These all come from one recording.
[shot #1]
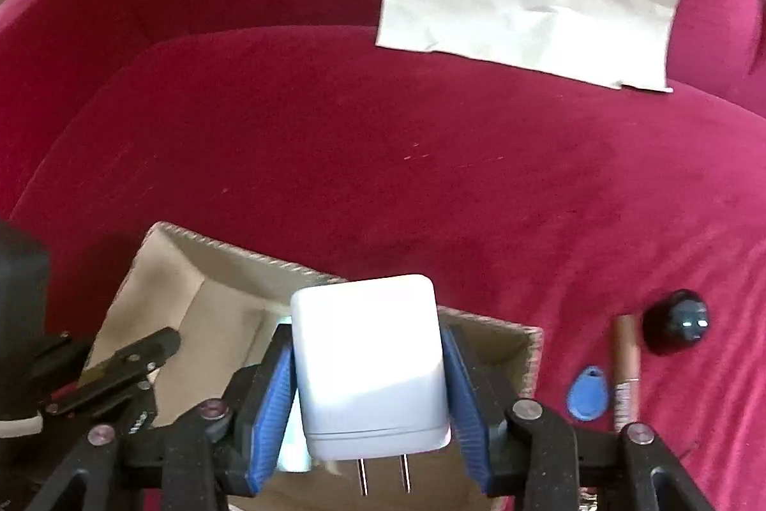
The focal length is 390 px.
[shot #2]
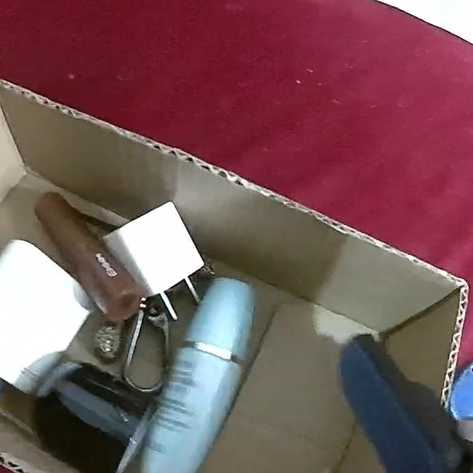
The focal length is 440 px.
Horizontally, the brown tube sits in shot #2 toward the left.
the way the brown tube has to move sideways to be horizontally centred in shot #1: left.
